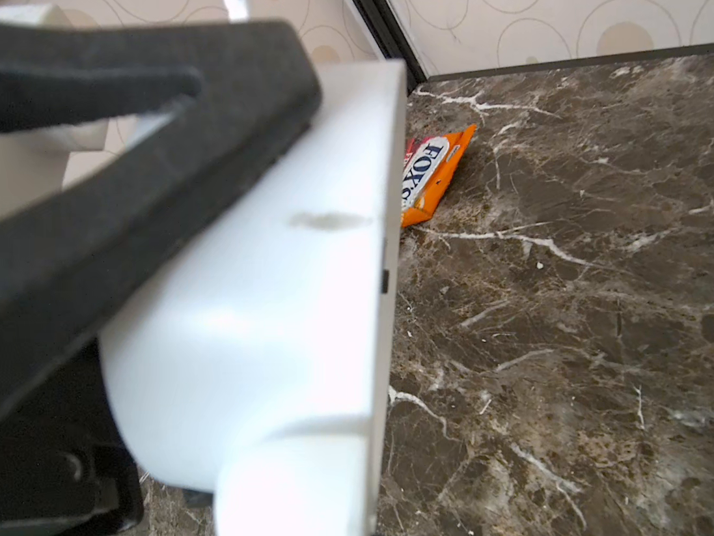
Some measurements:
Give the 3D distance separating the point at (127, 258) and the point at (613, 353).
30.5cm
Which is the more faraway one, the point at (127, 258) or the point at (409, 525)?
the point at (409, 525)
Check the photo: how much farther is the point at (613, 353) than the point at (282, 205)?
22.4cm
please estimate depth for the point at (550, 362)
30.4cm
What distance separates the point at (41, 38) from the camera?
6.4cm
Work out how far the point at (41, 38) is from the point at (550, 362).
31.3cm
Between the point at (409, 525) and the point at (419, 340), how far is it?
14.3cm
